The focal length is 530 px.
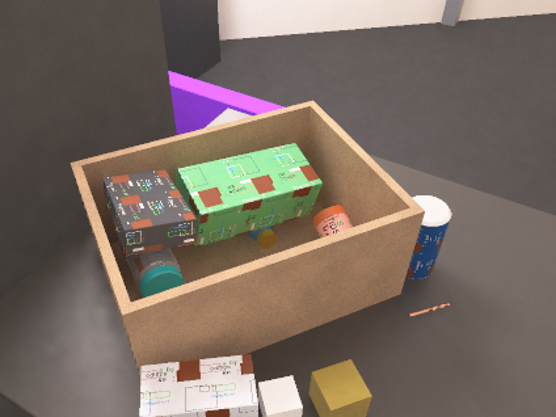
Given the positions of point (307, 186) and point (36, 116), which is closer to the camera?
point (307, 186)

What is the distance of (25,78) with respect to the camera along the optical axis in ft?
2.964

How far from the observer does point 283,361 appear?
720 mm

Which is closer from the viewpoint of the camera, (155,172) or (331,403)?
(331,403)

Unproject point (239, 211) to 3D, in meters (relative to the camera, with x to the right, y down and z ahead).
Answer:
(-0.057, 0.005, 0.780)

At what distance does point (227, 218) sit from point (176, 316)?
0.209 meters

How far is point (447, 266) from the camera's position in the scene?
85.8cm

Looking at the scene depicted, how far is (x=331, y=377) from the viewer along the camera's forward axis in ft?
2.114

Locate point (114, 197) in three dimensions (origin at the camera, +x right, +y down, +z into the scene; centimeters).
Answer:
(-22.1, -1.5, 71.3)

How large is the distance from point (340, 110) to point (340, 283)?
2.270 metres

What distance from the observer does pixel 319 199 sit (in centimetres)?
95.4

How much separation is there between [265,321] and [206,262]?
190mm

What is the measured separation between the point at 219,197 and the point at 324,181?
22.2cm

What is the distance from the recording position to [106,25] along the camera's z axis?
3.377 ft

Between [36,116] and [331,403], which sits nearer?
[331,403]

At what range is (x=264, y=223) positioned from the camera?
84.2 centimetres

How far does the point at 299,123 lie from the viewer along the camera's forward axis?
0.899 metres
